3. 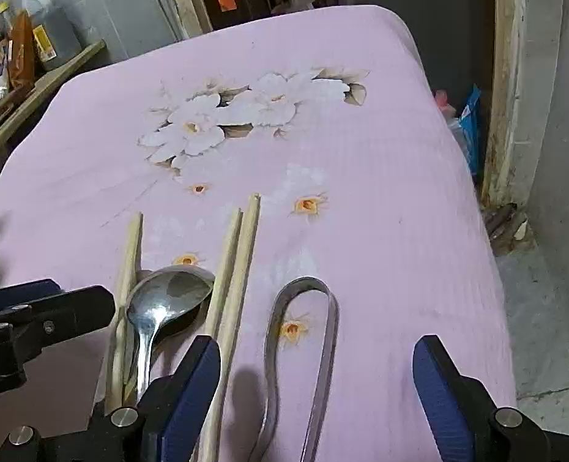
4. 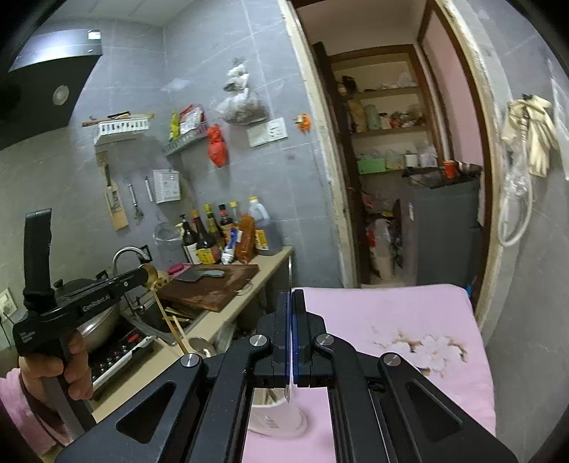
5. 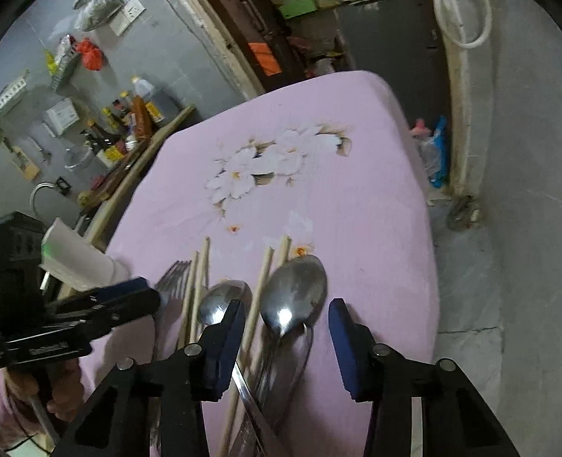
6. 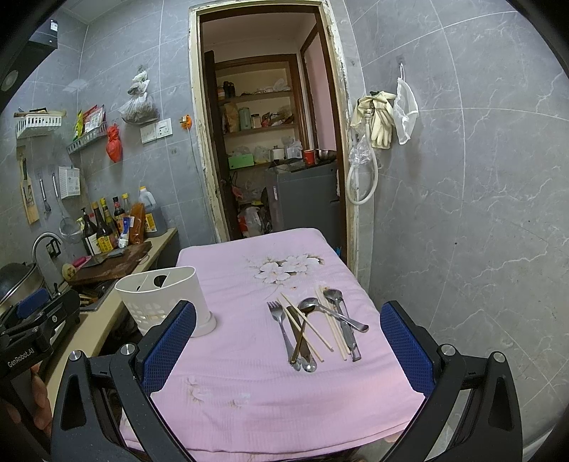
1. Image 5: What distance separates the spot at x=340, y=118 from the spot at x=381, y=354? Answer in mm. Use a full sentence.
In the real scene, the spot at x=340, y=118 and the spot at x=381, y=354 are separated by 248 mm, point to point.
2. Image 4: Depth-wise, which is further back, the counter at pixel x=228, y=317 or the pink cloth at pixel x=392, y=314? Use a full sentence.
Of the counter at pixel x=228, y=317 and the pink cloth at pixel x=392, y=314, the more remote from the camera is the counter.
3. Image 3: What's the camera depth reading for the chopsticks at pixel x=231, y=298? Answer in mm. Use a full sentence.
The z-distance from the camera to the chopsticks at pixel x=231, y=298 is 158 mm.
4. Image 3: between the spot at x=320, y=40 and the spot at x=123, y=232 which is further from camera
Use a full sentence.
Between the spot at x=320, y=40 and the spot at x=123, y=232, the object deeper in the scene is the spot at x=320, y=40.
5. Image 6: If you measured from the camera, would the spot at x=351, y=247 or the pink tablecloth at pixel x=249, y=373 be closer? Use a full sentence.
When the spot at x=351, y=247 and the pink tablecloth at pixel x=249, y=373 are compared by distance to the camera, the closer is the pink tablecloth at pixel x=249, y=373.
